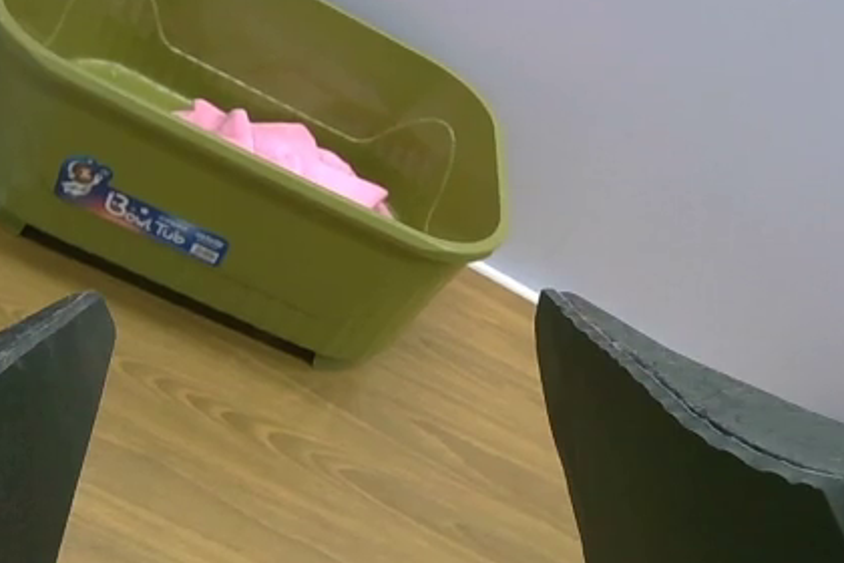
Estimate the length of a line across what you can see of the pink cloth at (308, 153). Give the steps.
Physical size ≈ 19.0 cm
Opposite edges: (197, 100), (386, 191)
Apparent size = √((386 - 197)² + (191 - 100)²) = 210 px
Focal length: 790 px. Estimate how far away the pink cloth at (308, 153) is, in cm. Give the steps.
Depth = focal length × physical size / apparent size = 790 × 19.0 / 210 = 71.5 cm
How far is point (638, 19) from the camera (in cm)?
66.6
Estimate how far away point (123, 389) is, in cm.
51.2
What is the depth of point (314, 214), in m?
0.485
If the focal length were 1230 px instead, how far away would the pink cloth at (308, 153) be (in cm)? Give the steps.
Depth = focal length × physical size / apparent size = 1230 × 19.0 / 210 = 111.3 cm
